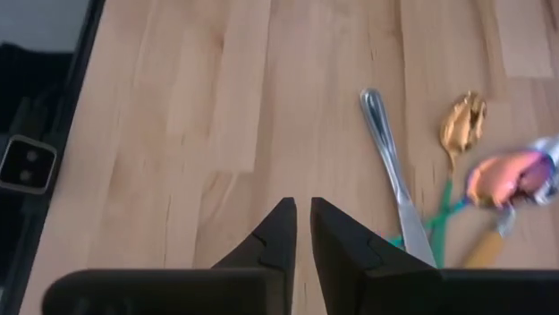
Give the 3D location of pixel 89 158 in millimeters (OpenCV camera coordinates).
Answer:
(-188, 1, 285)

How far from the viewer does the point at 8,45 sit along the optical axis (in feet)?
1.097

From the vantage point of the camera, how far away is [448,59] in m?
0.283

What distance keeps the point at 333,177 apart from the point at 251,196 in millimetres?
75

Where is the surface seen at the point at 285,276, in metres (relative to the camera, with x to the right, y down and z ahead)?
(0.001, 0.025, 0.061)

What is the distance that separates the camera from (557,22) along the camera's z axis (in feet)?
0.932

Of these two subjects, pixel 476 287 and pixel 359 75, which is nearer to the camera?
pixel 476 287

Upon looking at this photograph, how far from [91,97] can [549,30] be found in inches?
18.39

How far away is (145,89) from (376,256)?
0.994 feet

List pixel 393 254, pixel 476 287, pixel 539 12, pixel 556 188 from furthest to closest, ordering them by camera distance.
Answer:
pixel 539 12 > pixel 556 188 > pixel 393 254 > pixel 476 287

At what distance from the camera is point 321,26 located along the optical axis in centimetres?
30.5

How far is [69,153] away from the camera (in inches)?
11.36

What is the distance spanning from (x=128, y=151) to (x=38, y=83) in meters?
0.143

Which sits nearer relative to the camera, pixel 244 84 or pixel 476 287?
pixel 476 287

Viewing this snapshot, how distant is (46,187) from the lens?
0.879 ft

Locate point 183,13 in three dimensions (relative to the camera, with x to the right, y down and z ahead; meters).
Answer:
(-0.108, -0.162, 0.325)

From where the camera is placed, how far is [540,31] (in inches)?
11.15

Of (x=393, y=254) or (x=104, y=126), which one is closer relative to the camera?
(x=393, y=254)

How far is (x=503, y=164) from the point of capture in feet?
0.756

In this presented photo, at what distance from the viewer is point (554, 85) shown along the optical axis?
26.7 cm

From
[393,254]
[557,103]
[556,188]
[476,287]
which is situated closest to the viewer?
[476,287]

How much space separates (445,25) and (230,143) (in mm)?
248

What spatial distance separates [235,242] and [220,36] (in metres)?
0.214
